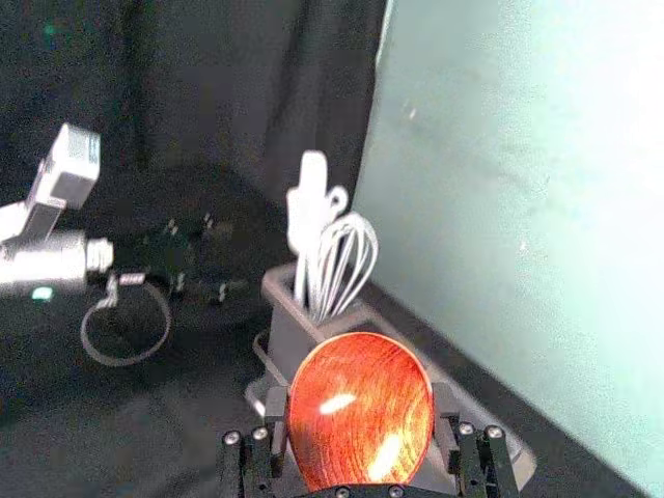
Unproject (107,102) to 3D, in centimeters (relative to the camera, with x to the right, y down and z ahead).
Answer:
(-38.7, -25.6, 70.1)

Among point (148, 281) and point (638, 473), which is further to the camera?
point (638, 473)

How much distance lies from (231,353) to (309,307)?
0.176 metres

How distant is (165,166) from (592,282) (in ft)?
2.750

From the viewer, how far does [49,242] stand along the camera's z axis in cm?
36.0

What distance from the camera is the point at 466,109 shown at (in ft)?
2.539

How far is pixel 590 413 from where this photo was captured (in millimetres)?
750

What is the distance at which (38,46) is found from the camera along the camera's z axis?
608mm

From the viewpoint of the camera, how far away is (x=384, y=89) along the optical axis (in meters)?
0.899

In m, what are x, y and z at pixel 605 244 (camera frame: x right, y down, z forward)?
(0.448, -0.009, 0.661)

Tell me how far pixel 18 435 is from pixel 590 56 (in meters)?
0.849

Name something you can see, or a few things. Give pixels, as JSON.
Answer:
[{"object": "bowl", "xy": [361, 410]}]

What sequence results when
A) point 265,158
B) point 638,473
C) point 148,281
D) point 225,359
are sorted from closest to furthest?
point 148,281 < point 225,359 < point 638,473 < point 265,158

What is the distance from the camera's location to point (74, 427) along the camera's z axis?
1.234 ft

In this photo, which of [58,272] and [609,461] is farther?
[609,461]

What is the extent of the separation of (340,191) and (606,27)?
541mm

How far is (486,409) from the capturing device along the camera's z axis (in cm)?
48.6

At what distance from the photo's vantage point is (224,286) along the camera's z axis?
0.419 metres
